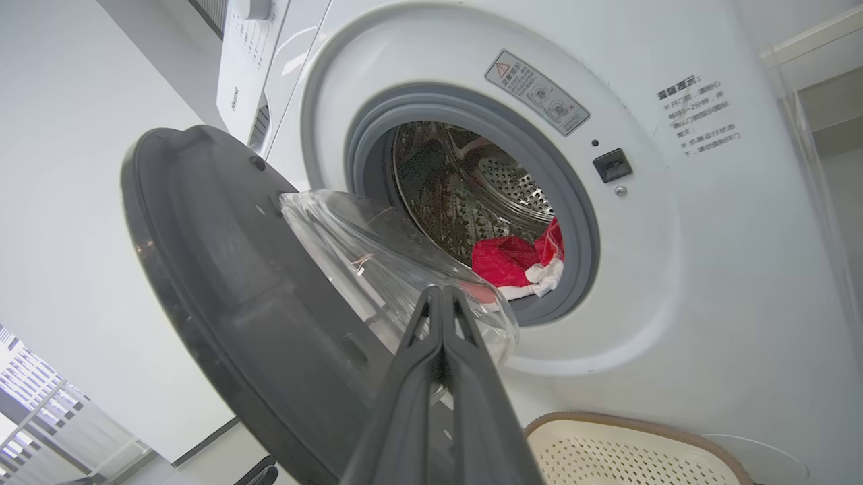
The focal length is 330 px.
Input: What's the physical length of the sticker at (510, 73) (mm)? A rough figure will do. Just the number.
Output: 83
